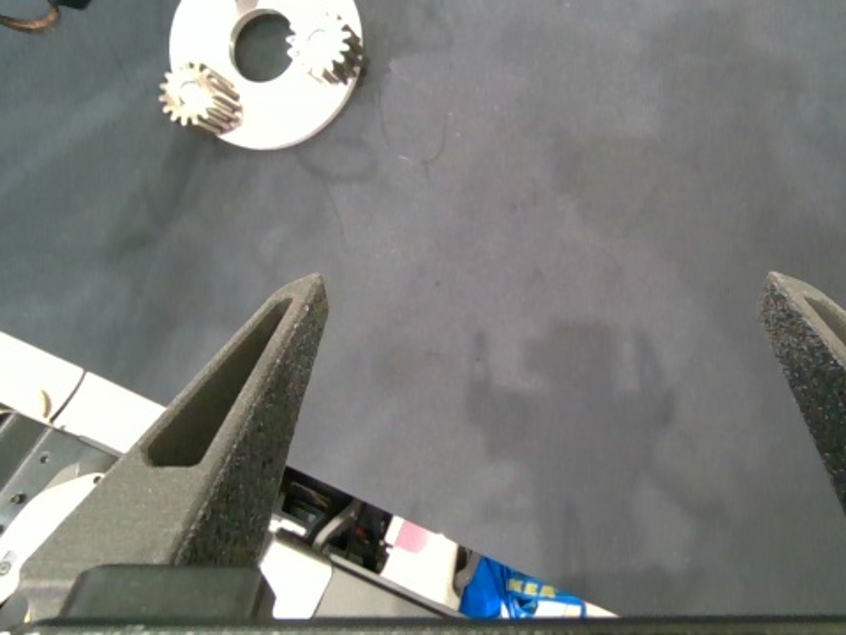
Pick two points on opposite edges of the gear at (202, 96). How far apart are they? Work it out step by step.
Actual span ≈ 3.9 cm
Edge pixels: (194, 126), (210, 70)
Span in the image = √((210 − 194)² + (126 − 70)²) = 58 px
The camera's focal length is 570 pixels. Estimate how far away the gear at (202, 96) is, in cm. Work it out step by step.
Depth = focal length × actual span / span in the image = 570 × 3.9 / 58 = 38.3 cm
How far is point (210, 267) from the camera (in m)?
0.407
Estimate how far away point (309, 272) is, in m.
0.398
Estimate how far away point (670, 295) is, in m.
0.365
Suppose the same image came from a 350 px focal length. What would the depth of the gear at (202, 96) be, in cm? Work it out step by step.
Depth = focal length × actual span / span in the image = 350 × 3.9 / 58 = 23.5 cm
